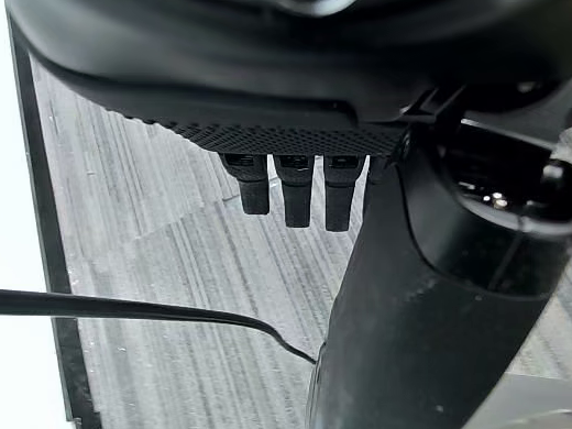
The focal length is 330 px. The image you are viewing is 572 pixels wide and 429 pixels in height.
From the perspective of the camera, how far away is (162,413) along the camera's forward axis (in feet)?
1.970

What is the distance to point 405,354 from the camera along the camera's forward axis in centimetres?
6.4

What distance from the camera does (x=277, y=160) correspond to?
0.127 meters

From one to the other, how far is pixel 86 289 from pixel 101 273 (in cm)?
4.1

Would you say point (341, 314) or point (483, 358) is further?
point (341, 314)

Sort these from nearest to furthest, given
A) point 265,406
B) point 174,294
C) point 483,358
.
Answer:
point 483,358 → point 265,406 → point 174,294

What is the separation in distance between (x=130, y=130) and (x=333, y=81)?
0.843m

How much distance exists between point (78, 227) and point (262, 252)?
40.9cm

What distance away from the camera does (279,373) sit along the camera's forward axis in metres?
0.566

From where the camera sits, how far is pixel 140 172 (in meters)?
0.759

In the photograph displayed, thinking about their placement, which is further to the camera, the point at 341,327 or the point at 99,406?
the point at 99,406

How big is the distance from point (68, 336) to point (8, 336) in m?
0.101

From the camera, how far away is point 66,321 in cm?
68.3

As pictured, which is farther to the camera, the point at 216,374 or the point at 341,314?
the point at 216,374

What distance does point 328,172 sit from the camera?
132 mm

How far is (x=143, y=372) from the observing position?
0.629 m

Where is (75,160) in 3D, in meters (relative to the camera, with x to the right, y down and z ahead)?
(-0.470, -0.124, 0.814)

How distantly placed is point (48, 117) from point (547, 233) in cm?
105.2

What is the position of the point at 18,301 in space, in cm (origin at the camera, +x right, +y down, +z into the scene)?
(-5.5, 1.8, 7.7)

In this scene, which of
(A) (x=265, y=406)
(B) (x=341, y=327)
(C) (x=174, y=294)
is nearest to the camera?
(B) (x=341, y=327)

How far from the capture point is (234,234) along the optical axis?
658 millimetres

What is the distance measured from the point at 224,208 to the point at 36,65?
2.273ft

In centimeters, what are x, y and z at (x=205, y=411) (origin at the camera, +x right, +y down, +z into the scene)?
(-13.2, 32.8, 58.2)
